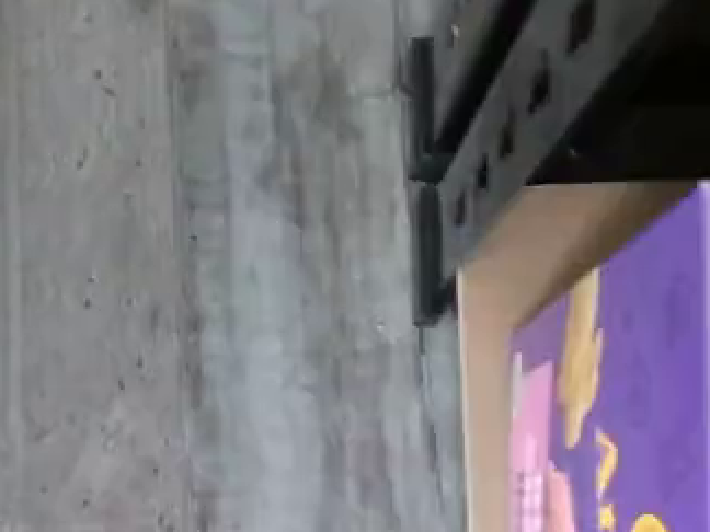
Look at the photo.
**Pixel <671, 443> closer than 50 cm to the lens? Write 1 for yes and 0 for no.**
1

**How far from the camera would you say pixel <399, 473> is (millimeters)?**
Maybe 468 mm.

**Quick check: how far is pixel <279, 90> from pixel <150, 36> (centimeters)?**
That's roughly 5.2 cm.

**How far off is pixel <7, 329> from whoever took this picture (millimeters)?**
Approximately 466 mm.

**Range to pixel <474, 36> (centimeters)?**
36.8 cm from the camera.

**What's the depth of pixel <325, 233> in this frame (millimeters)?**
I'd say 484 mm.

